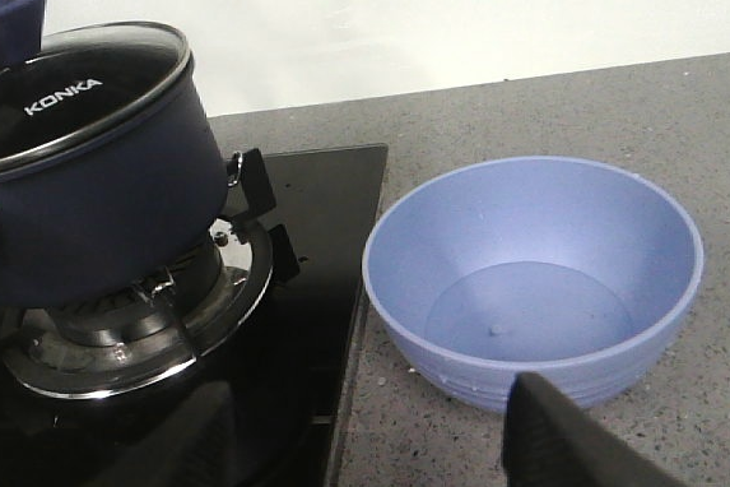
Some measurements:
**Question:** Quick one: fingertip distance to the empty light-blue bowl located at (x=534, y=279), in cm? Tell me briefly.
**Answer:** The separation between the fingertips and the empty light-blue bowl located at (x=534, y=279) measures 26.3 cm.

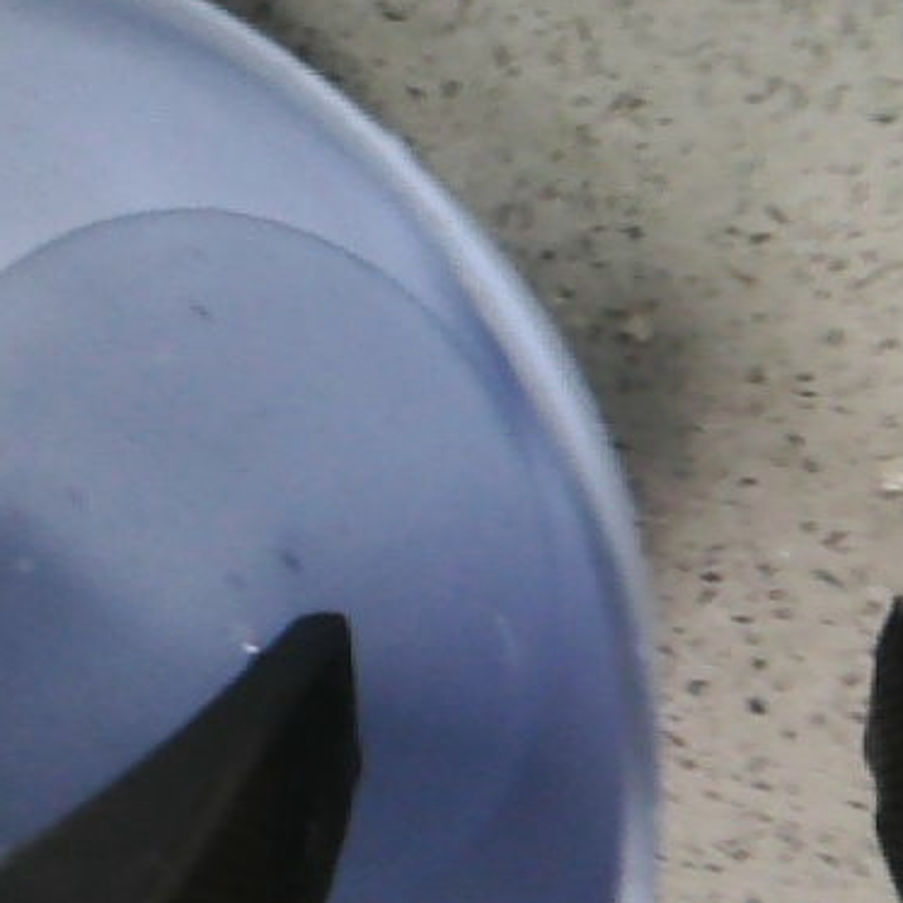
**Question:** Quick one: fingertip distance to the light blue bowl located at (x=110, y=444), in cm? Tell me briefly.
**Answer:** The separation between the fingertips and the light blue bowl located at (x=110, y=444) measures 10.3 cm.

